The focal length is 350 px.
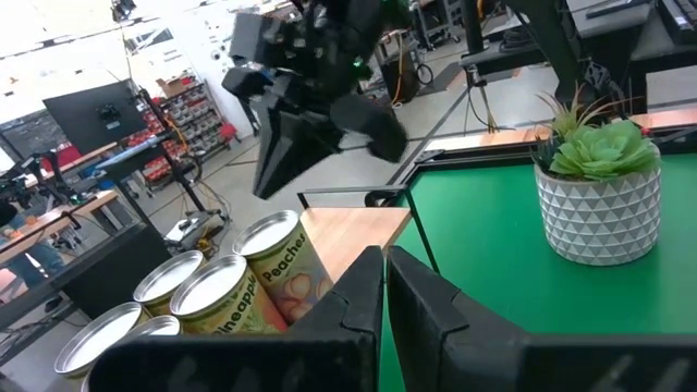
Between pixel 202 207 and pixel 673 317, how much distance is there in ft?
12.17

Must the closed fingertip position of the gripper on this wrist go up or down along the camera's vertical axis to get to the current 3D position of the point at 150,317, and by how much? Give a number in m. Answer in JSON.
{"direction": "down", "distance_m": 0.083}

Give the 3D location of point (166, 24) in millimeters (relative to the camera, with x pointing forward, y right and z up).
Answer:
(5119, -2718, 2563)

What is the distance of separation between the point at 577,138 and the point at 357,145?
12.83 inches

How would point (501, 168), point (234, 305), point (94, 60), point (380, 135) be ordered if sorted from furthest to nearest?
point (94, 60) → point (501, 168) → point (234, 305) → point (380, 135)

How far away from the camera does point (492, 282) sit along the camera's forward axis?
0.50 m

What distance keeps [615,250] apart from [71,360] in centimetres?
57.0

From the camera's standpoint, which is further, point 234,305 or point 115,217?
point 115,217

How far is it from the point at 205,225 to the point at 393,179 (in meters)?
1.89

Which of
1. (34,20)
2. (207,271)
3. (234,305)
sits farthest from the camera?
(34,20)

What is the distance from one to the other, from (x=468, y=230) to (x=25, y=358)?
11.030ft

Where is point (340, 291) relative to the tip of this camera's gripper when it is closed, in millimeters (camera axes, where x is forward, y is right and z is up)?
(-36, -12, 0)

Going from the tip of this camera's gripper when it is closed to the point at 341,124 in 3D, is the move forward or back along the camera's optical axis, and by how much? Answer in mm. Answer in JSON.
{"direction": "forward", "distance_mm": 129}

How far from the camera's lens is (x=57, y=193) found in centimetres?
264.6

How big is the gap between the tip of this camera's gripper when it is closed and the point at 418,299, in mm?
40

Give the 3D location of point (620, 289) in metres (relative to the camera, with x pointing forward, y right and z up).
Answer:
(0.414, 0.318, -0.106)

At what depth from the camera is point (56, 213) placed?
2.48 meters

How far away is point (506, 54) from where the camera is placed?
40.27 inches

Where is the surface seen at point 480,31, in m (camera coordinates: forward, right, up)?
(1.081, 0.398, 0.520)

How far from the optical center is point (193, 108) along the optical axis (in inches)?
215.20

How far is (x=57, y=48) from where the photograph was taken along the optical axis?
13.053 ft

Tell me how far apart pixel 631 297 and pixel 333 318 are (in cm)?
47.7

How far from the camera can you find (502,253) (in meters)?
0.54

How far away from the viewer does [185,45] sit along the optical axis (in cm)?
532.3

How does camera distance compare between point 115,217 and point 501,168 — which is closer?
point 501,168

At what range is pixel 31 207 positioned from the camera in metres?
2.65
